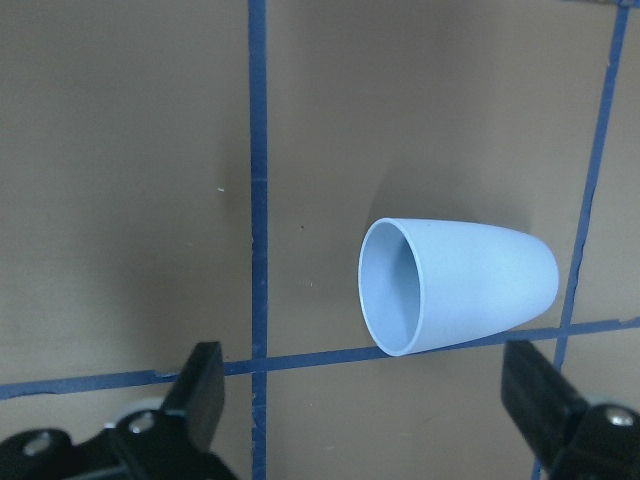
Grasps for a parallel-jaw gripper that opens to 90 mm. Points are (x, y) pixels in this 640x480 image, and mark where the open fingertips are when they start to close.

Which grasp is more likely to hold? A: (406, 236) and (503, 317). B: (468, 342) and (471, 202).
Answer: B

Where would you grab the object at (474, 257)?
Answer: [[447, 348], [470, 205]]

